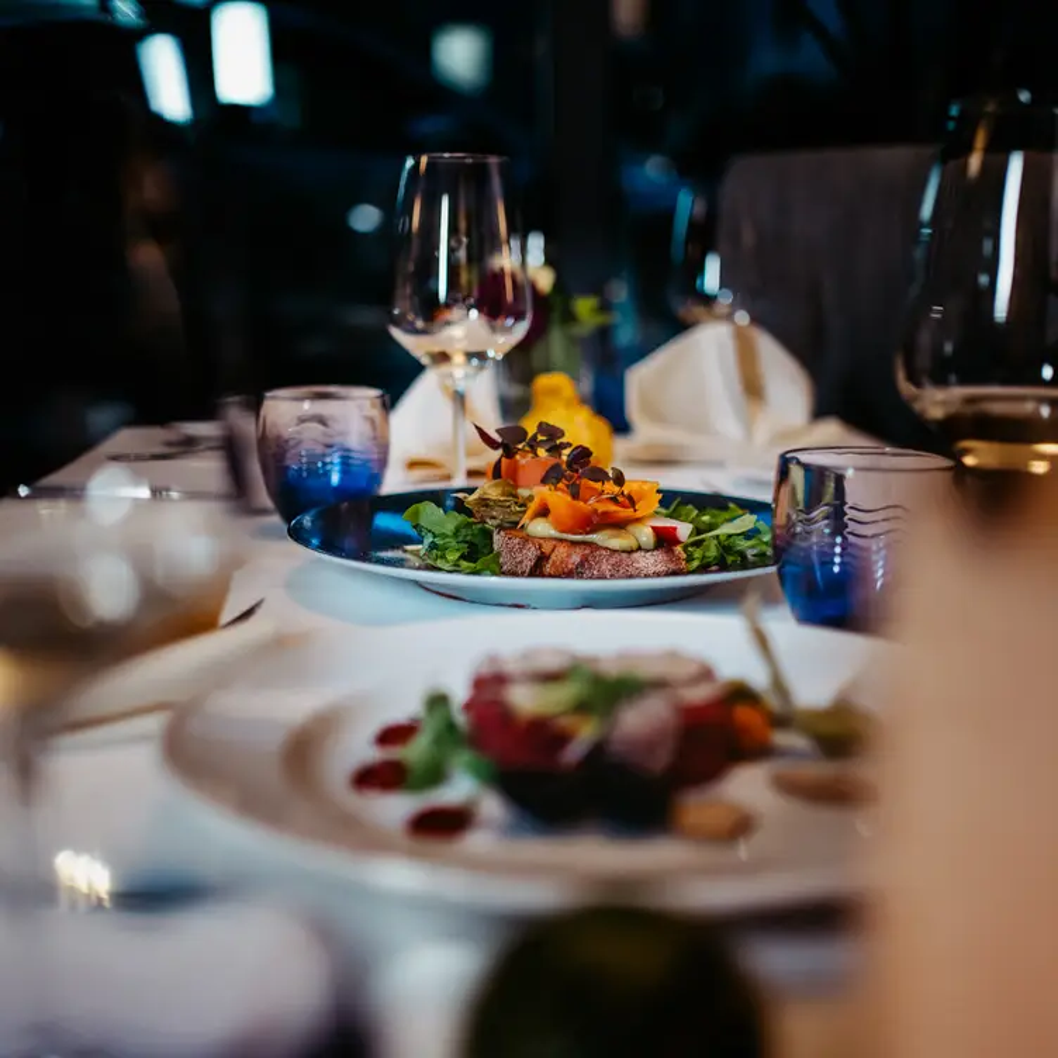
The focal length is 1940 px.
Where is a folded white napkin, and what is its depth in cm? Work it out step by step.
Position in the image: (723, 400)
Endpoints: (625, 394), (875, 442)
Size in pixels = sqrt((875 - 625)**2 + (442 - 394)**2) = 255 px
True size ~ 20.6 cm
Distance = focal length * true size / size in pixels = 1940 * 20.6 / 255 = 156.7 cm
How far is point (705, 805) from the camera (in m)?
0.665
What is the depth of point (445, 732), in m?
0.699
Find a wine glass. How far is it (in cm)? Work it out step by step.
Position in the image: (457, 273)
Endpoints: (455, 155), (463, 479)
Size in pixels = sqrt((463 - 455)**2 + (479 - 155)**2) = 324 px
True size ~ 21.4 cm
Distance = focal length * true size / size in pixels = 1940 * 21.4 / 324 = 128.1 cm
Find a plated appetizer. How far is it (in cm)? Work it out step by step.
Position in the image: (593, 746)
Endpoints: (356, 771), (867, 729)
Size in pixels = sqrt((867 - 356)**2 + (771 - 729)**2) = 513 px
True size ~ 17.9 cm
Distance = focal length * true size / size in pixels = 1940 * 17.9 / 513 = 67.7 cm
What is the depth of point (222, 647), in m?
0.801
